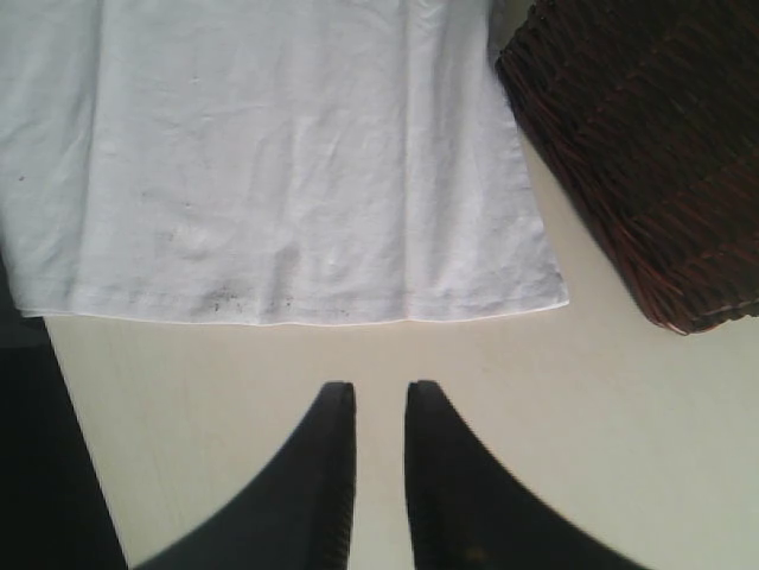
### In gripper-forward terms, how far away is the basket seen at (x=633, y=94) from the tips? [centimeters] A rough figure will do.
It's 26cm.

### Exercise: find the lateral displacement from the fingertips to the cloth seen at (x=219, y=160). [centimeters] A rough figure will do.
Roughly 11cm left.

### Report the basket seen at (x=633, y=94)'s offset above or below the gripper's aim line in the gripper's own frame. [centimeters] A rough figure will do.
Move the gripper 4cm up.

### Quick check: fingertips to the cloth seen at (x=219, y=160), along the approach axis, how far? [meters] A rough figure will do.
0.32m forward.

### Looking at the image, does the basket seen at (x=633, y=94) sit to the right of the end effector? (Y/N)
Y

